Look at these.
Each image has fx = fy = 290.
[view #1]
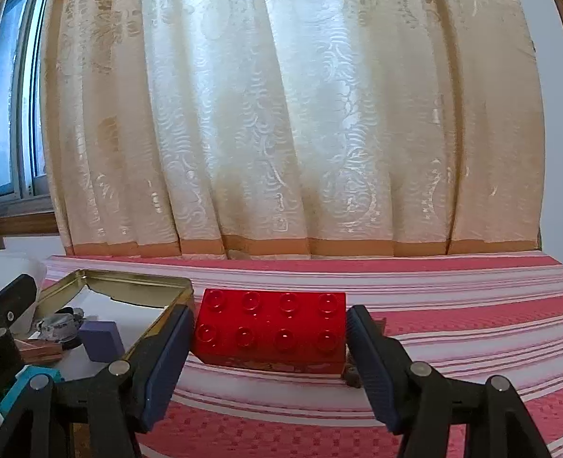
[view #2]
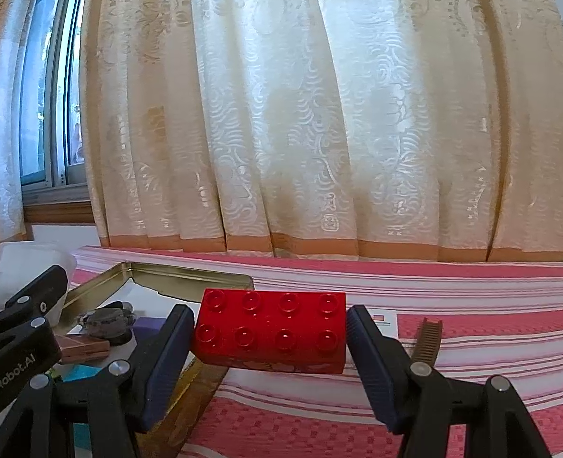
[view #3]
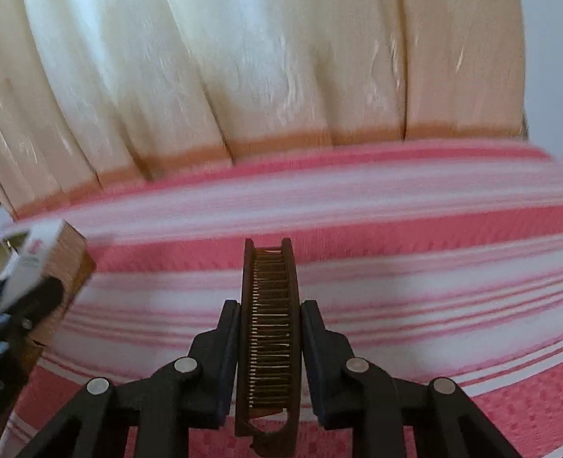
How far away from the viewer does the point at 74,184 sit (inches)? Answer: 17.4 inches
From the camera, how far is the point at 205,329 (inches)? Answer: 7.4 inches
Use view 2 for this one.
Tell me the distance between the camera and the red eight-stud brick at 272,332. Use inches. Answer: 4.2 inches
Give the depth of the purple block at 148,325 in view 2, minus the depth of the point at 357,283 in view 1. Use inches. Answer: -7.0 inches
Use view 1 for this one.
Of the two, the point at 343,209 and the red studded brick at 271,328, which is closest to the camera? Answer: the red studded brick at 271,328
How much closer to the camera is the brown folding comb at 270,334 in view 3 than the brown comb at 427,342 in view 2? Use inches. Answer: 5.6 inches
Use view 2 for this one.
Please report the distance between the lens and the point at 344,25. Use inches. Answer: 15.8 inches
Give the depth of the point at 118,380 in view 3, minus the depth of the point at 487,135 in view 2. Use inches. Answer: -9.4 inches
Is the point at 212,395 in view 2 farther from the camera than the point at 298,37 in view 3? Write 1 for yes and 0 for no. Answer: 0
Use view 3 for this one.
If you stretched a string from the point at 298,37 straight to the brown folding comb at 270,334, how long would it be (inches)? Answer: 14.1 inches
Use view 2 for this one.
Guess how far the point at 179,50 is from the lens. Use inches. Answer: 17.5 inches
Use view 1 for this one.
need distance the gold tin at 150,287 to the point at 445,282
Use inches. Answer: 16.3 inches
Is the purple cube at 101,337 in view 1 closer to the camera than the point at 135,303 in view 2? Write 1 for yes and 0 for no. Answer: 1
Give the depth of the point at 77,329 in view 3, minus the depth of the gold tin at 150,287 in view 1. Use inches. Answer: -5.5 inches
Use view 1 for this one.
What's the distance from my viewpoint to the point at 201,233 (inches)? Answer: 20.7 inches
